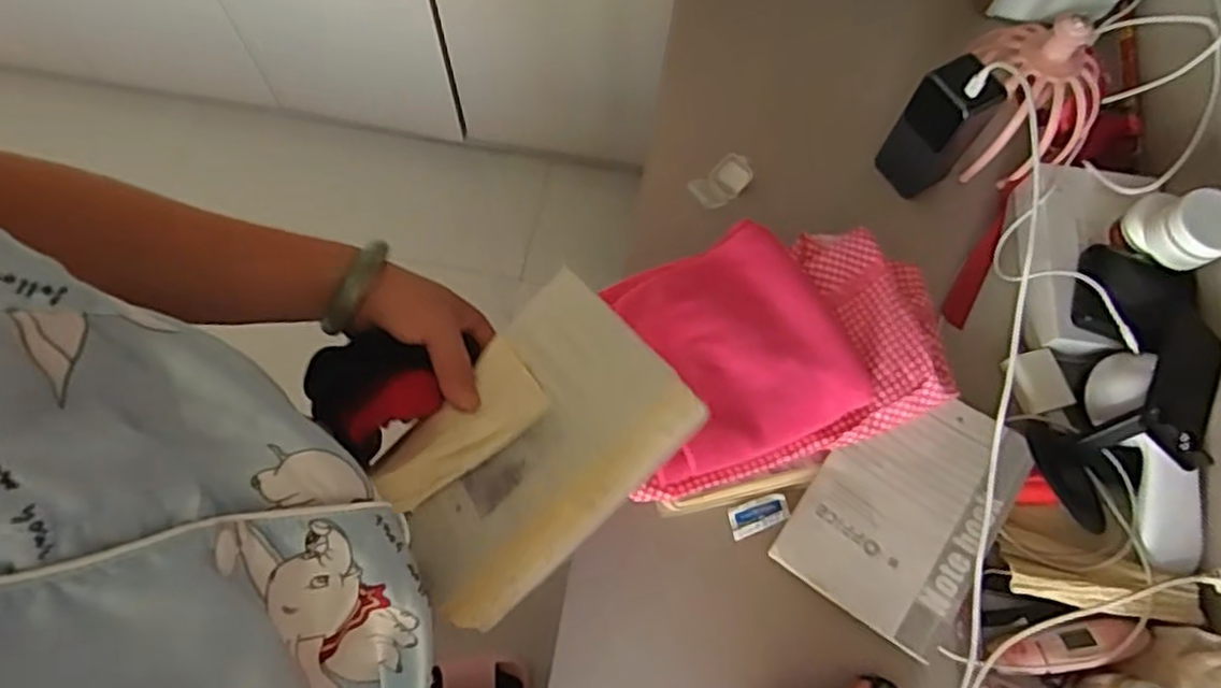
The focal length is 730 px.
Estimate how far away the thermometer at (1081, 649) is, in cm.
53.4
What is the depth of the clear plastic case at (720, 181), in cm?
69.2
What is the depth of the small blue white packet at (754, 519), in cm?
58.9
